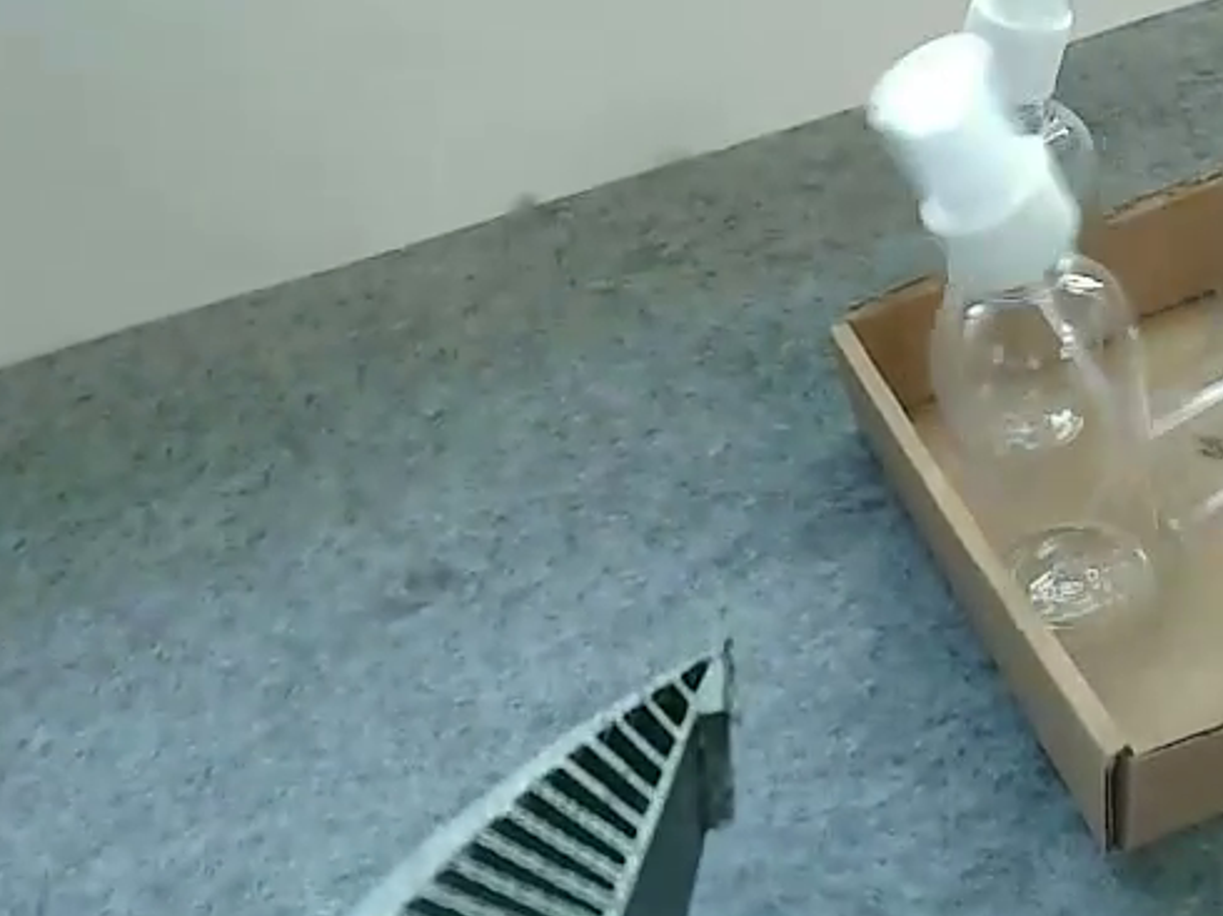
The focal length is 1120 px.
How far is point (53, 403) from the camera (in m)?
0.441
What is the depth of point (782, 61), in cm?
44.9
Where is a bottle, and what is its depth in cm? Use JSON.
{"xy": [1039, 378], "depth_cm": 22.5}
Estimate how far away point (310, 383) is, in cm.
41.4
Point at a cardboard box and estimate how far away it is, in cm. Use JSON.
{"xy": [1204, 752], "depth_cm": 20.8}
